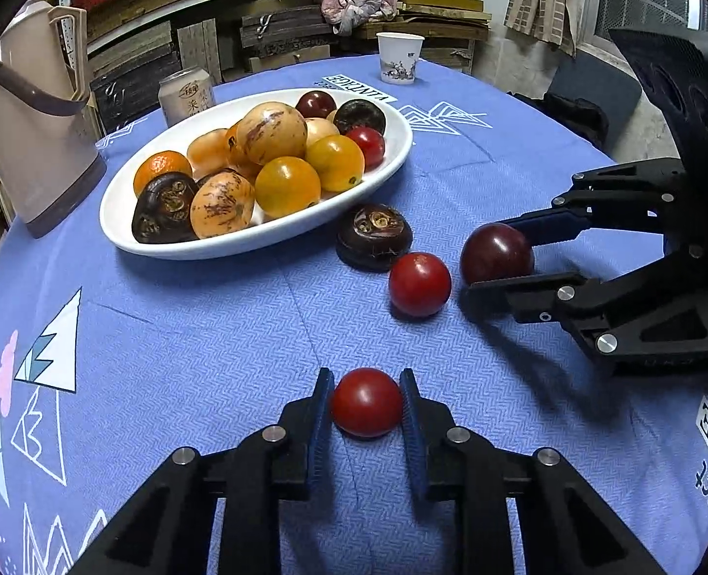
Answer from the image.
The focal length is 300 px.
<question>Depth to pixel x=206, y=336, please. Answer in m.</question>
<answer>Approximately 0.143 m</answer>
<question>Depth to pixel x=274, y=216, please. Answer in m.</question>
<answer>Approximately 0.164 m</answer>
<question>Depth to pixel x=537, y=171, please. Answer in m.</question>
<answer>Approximately 0.234 m</answer>
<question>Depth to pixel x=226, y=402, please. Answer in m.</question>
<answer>Approximately 0.123 m</answer>
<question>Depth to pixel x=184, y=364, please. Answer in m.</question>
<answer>Approximately 0.134 m</answer>
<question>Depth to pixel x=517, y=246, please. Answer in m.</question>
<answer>Approximately 0.125 m</answer>
